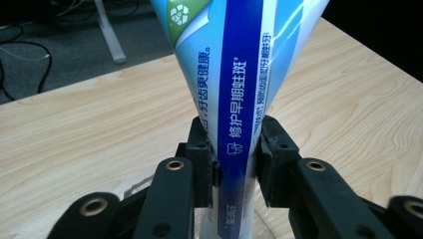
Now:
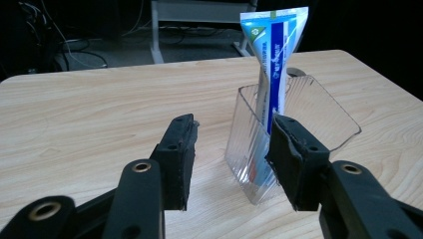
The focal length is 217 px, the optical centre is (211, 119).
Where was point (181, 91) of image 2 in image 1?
[95, 130]
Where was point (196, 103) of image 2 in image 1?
[118, 147]
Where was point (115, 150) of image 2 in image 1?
out of view
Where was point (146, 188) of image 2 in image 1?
on the gripper
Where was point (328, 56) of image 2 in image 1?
hidden
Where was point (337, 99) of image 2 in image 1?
[312, 95]
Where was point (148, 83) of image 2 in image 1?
[45, 126]
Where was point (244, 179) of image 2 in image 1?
out of view
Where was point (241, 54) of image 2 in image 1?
hidden
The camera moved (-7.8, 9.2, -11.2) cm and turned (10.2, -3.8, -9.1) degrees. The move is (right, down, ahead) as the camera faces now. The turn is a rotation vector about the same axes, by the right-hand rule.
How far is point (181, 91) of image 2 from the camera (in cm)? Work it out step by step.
In image 1: (95, 130)
Lens distortion: small
With the camera's turn undone = (95, 130) rotated by (-10.2, 3.8, 9.1) degrees = (108, 151)
Parallax in x = 108 − 181 = -73 px
Pixels from centre = 108 − 211 = -103 px
Depth = (focal length × move right − pixels from centre × move ahead) / parallax = (217 × (-7.8) − (-103) × (-11.2)) / (-73) = (-1692.6 − 1153.6) / (-73) = -2846.2 / (-73) = 39.0 cm
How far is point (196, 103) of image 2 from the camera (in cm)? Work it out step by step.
In image 1: (118, 147)
Lens distortion: small
With the camera's turn undone = (118, 147) rotated by (-10.2, 3.8, 9.1) degrees = (125, 172)
Parallax in x = 125 − 196 = -71 px
Pixels from centre = 125 − 211 = -86 px
Depth = (focal length × move right − pixels from centre × move ahead) / parallax = (217 × (-7.8) − (-86) × (-11.2)) / (-71) = (-1692.6 − 963.2) / (-71) = -2655.8 / (-71) = 37.4 cm
